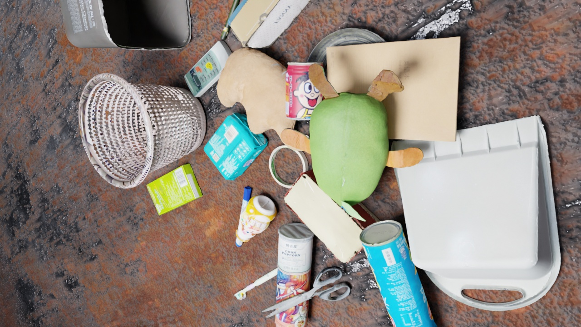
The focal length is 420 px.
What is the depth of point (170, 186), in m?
1.004
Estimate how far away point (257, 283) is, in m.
0.912
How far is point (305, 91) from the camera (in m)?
0.671
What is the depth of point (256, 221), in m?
0.835
